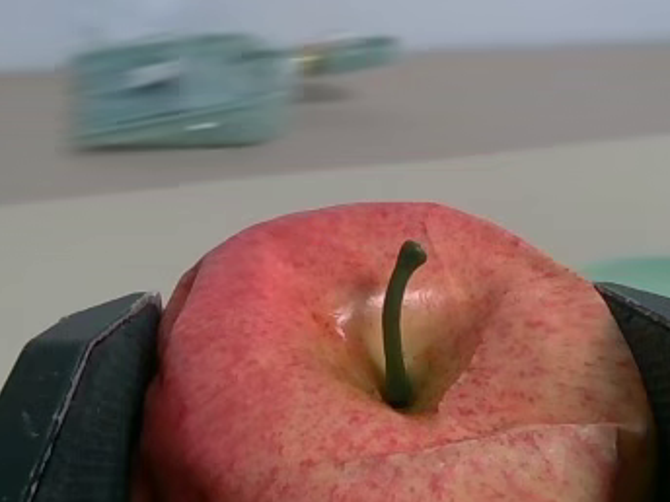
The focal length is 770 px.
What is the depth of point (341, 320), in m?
0.095
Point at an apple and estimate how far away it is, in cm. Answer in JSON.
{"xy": [392, 487], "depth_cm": 6.8}
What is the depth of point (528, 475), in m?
0.070
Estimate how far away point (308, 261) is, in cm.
9.9
